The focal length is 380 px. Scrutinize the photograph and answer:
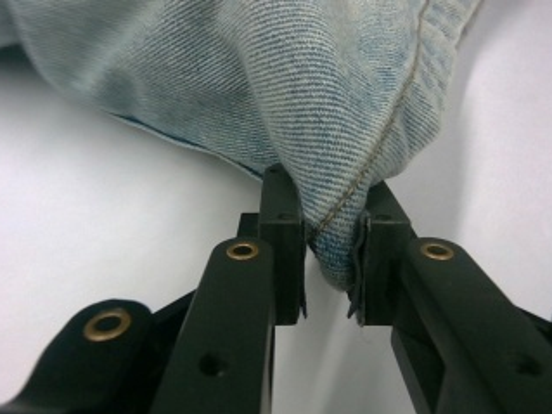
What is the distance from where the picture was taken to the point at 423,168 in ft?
0.474

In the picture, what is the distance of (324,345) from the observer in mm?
122

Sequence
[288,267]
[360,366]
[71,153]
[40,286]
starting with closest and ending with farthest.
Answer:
1. [288,267]
2. [360,366]
3. [40,286]
4. [71,153]

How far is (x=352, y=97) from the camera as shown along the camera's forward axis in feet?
0.292

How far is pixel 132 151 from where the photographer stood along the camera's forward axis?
162mm

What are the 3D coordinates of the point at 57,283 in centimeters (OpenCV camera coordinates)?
(-7.9, 2.8, 14.0)

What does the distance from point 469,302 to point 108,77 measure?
137mm

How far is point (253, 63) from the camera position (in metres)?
0.092

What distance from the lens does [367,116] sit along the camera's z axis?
3.53 inches

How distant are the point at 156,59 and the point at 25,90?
0.101 m

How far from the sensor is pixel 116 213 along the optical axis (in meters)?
0.149

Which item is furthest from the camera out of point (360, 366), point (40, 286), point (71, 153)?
point (71, 153)

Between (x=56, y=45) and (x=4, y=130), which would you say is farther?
(x=4, y=130)

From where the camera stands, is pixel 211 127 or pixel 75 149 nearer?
pixel 211 127

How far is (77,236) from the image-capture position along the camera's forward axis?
0.147 metres

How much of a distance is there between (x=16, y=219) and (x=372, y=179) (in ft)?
0.463

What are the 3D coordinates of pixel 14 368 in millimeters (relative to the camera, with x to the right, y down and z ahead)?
(-87, 54, 128)

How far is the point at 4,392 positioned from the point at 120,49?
12.0cm

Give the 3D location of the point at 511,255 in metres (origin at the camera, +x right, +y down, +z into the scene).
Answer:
(0.082, 0.017, 0.126)

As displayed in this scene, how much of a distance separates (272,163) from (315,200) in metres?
0.034

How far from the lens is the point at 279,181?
10.4cm

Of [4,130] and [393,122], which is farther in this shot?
[4,130]

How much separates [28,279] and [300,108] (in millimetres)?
121
